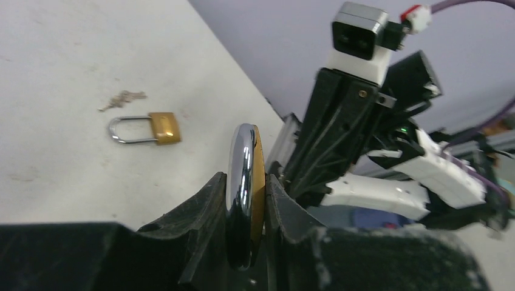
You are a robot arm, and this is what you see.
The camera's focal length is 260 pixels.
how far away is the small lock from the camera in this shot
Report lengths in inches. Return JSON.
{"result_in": 17.7}
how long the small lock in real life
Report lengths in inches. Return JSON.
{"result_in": 4.3}
